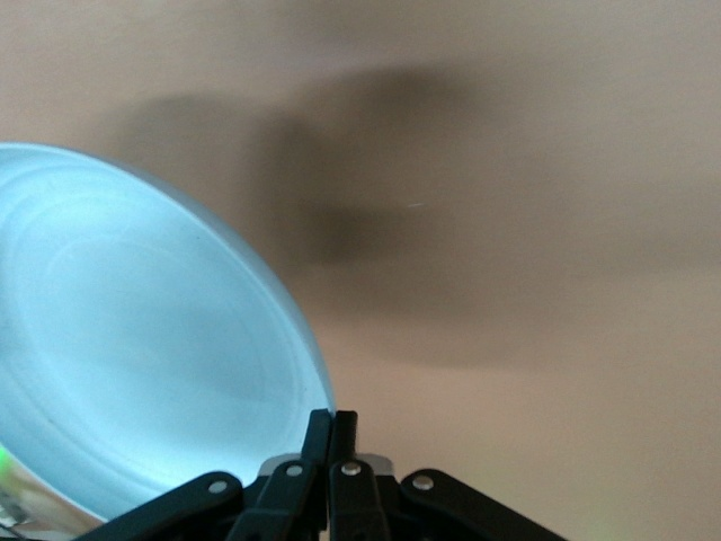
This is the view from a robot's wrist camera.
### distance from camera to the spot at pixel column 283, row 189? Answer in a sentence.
The camera's distance to the spot at pixel column 283, row 189 comes out to 10.9 inches.

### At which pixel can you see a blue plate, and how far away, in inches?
column 145, row 337, 7.6 inches

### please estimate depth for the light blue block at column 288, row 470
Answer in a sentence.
This image doesn't seem to have a light blue block in it.

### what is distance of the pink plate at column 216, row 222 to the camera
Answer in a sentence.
I can't spot any pink plate.

